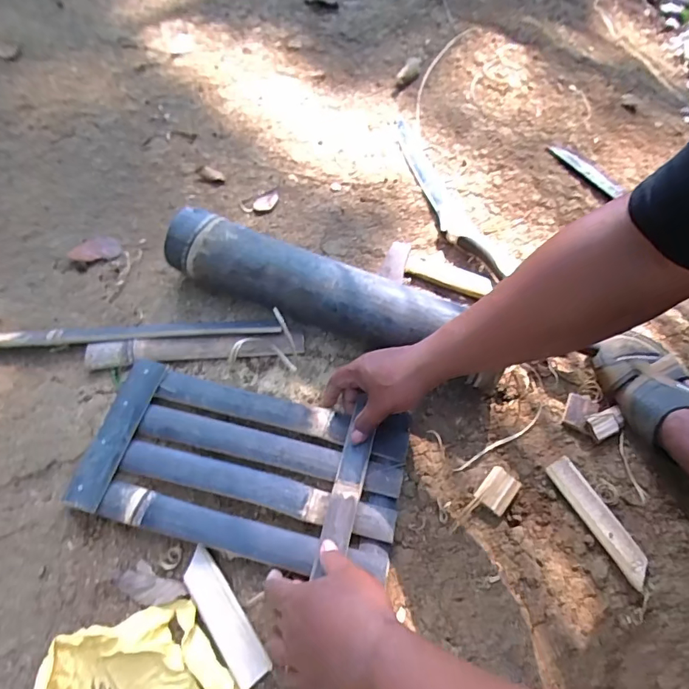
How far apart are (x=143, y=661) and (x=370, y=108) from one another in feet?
3.28

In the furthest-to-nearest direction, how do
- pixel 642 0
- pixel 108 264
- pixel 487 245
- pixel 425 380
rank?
pixel 642 0 > pixel 487 245 > pixel 108 264 > pixel 425 380

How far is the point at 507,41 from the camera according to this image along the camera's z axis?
3.751 feet

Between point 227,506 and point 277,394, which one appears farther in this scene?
point 277,394

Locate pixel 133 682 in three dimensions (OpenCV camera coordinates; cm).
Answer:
(-19.3, 30.9, 41.7)

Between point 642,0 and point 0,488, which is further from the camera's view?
point 642,0

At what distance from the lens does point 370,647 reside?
0.32m

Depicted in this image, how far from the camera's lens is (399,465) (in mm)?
535

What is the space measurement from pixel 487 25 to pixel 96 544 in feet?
4.59

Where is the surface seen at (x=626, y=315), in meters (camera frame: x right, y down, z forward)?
(0.229, -0.024, 0.371)

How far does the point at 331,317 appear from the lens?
22.75 inches

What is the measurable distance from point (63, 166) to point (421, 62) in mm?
801

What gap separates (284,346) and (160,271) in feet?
0.77

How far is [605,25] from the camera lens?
4.343 ft

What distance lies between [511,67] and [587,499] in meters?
0.99

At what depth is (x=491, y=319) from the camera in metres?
0.42

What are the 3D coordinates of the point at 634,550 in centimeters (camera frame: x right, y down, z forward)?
(32.2, 22.8, 50.7)

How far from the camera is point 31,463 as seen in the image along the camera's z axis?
509mm

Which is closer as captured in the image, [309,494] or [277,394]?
[309,494]

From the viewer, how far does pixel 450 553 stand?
50.3cm

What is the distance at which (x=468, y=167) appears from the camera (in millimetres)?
865

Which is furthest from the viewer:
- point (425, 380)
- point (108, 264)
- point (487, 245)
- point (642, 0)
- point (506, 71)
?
point (642, 0)

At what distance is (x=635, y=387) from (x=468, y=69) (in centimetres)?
85.0
